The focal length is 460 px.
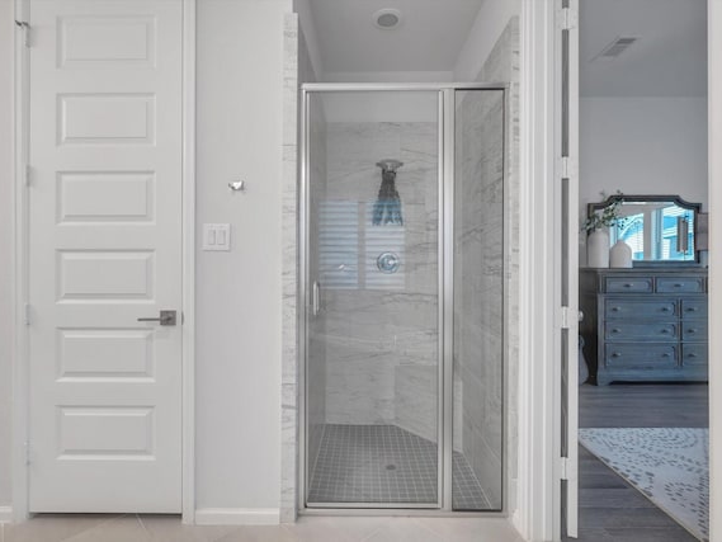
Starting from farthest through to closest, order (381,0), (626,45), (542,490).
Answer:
(626,45) → (381,0) → (542,490)

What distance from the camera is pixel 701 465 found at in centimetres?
261

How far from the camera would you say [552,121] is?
6.16 ft

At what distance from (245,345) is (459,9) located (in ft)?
7.34

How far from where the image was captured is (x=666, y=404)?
375cm

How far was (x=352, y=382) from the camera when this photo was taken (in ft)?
7.09

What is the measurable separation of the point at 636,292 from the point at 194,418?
13.2 ft

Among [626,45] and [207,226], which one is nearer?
[207,226]

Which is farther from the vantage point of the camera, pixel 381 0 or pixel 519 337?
pixel 381 0

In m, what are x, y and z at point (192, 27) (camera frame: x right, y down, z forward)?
(-0.74, -1.07, 2.01)

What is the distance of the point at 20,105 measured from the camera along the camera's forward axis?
2.03 meters

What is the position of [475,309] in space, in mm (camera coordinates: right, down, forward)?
(532, 177, 2145)

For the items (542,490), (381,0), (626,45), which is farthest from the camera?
(626,45)

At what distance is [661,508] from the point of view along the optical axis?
7.12 ft

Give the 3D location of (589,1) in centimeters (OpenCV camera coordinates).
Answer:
(143, -168, 288)

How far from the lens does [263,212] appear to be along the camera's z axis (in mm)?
2041

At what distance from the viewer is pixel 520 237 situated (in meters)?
1.98

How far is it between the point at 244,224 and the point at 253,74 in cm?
66

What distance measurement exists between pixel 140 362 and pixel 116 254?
0.49 m

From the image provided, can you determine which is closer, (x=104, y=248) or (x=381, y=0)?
(x=104, y=248)

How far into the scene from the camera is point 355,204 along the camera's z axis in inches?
84.2

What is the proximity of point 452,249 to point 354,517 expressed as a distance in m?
1.31

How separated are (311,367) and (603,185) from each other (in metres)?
3.85
